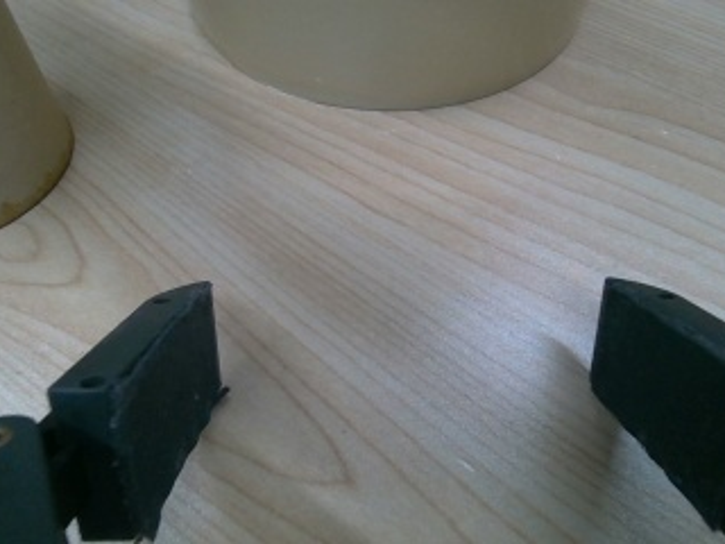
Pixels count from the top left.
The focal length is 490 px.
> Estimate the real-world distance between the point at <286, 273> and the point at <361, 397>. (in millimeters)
Approx. 34 mm
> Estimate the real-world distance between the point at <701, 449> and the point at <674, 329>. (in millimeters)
Approx. 16 mm
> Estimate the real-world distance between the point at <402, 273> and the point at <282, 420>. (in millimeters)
Approx. 42 mm
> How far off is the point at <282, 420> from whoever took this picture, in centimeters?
Approx. 9.8 cm
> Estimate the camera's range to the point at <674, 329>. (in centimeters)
Approx. 6.8 cm
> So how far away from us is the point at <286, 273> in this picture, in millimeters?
Approx. 114 mm
